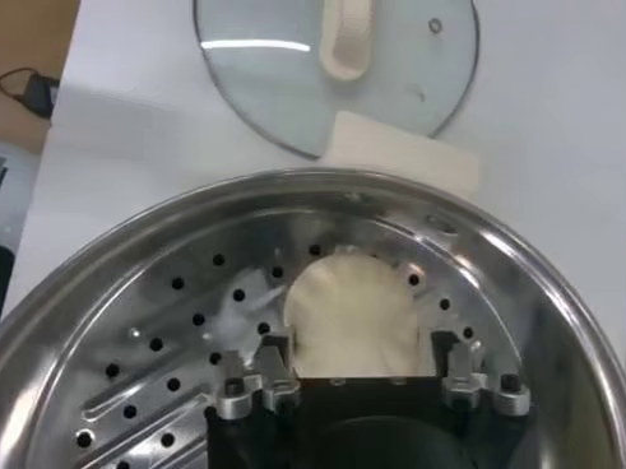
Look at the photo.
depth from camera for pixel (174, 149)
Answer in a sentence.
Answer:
Measured from the camera, pixel (174, 149) is 388 millimetres away.
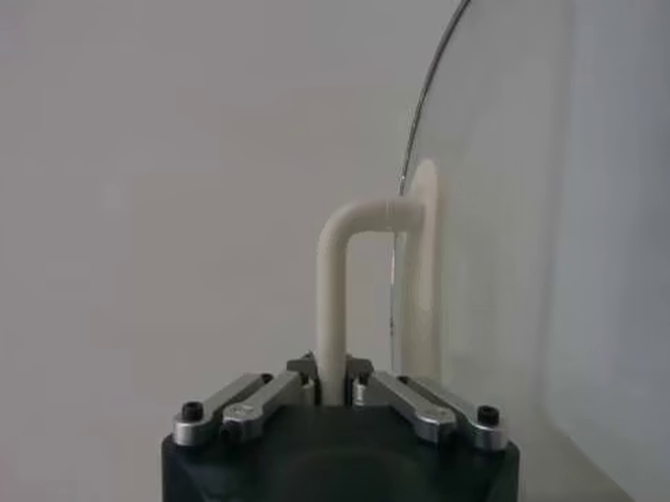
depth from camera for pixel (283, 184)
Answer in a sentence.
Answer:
Measured from the camera, pixel (283, 184) is 578 millimetres away.
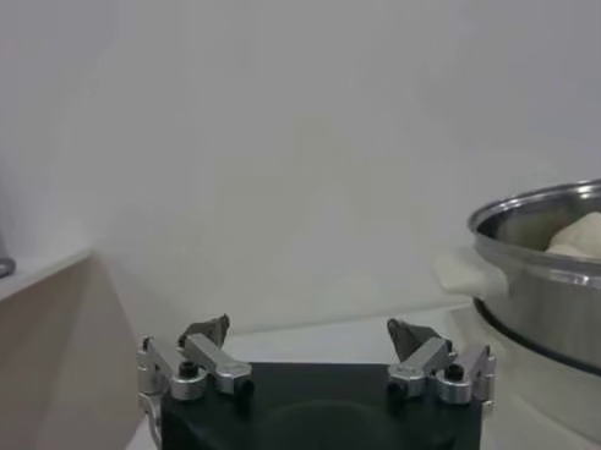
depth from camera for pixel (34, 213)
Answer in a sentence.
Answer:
Measured from the camera, pixel (34, 213) is 737 millimetres away.
